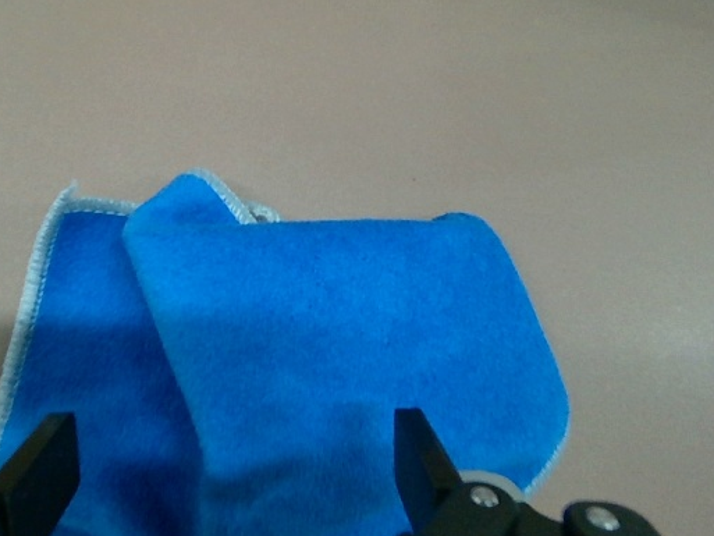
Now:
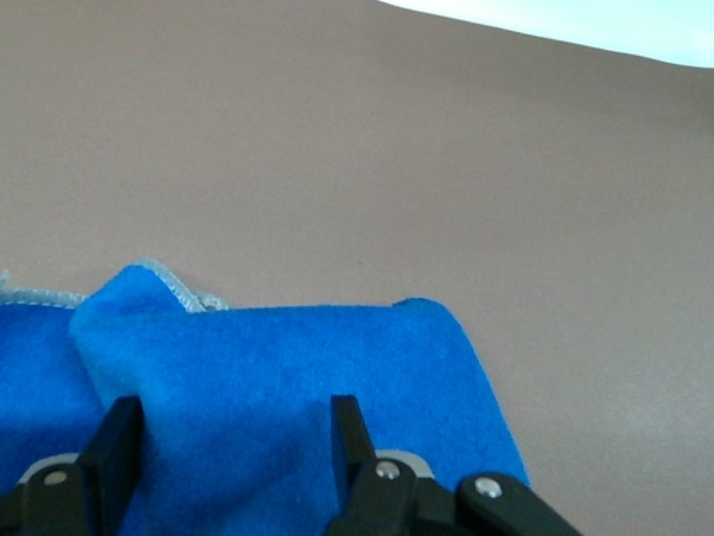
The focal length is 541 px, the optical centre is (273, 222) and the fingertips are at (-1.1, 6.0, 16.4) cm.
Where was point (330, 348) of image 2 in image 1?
[372, 262]
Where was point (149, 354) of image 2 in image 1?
[196, 269]
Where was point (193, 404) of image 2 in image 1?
[237, 316]
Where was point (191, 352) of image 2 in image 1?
[235, 269]
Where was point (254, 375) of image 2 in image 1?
[296, 288]
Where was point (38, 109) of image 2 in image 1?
[96, 17]
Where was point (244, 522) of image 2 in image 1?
[292, 421]
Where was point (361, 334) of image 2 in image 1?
[402, 248]
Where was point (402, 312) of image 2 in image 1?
[443, 226]
